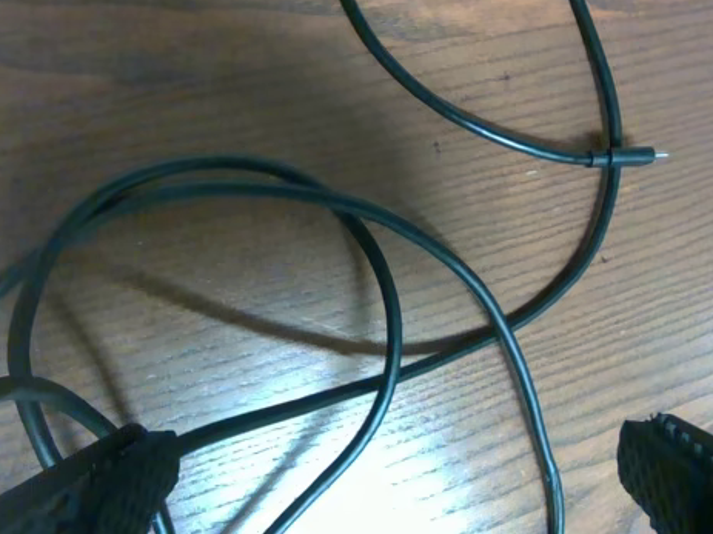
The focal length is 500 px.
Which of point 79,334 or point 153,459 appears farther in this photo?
point 79,334

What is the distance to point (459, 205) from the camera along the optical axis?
17.6cm

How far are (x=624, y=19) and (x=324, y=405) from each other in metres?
0.189

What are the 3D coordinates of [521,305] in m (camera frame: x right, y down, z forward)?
(0.062, 0.014, 0.183)

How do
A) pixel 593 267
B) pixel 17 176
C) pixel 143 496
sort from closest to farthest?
pixel 143 496 < pixel 17 176 < pixel 593 267

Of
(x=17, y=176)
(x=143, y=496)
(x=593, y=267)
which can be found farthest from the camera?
(x=593, y=267)

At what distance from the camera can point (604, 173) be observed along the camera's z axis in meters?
0.191

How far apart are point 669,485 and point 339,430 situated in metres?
0.110

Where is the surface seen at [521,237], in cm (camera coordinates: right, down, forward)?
(6.2, -1.1, 18.3)

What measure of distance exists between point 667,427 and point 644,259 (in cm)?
13.9

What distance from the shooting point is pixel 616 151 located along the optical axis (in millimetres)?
187

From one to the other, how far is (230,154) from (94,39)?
1.88 inches

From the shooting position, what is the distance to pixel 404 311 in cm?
17.2

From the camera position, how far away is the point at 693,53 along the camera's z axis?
20.2 centimetres

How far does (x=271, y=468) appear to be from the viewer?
16.2 cm

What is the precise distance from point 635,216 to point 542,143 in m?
0.052

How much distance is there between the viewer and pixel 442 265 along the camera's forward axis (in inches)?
6.90

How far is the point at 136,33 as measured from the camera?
150mm

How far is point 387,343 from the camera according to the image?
0.171 meters

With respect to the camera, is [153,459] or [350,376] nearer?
[153,459]

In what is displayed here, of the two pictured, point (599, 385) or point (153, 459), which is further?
point (599, 385)

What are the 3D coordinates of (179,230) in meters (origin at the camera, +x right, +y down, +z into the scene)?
(-0.052, -0.011, 0.154)

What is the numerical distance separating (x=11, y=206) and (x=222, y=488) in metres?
0.101
